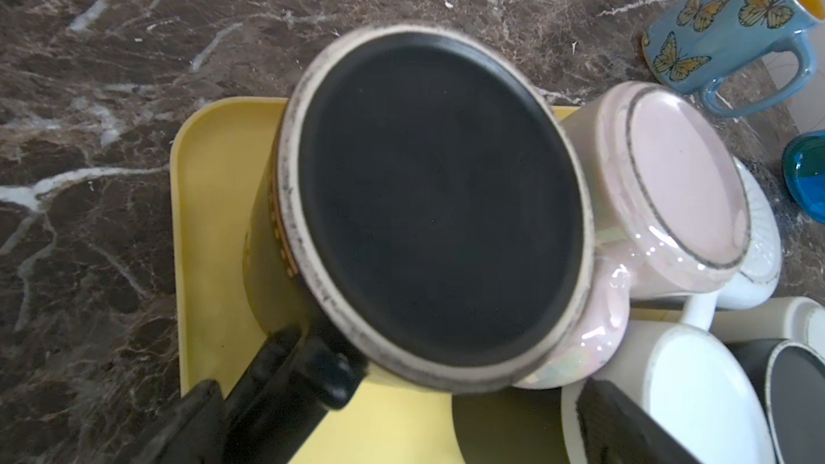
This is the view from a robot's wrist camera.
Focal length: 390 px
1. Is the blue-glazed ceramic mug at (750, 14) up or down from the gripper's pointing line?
up
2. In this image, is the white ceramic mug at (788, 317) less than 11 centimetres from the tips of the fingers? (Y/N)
N
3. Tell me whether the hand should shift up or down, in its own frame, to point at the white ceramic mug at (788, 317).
down
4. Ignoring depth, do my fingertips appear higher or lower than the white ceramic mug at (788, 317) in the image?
lower
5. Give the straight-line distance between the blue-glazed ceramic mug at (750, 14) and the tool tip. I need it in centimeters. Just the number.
42.3
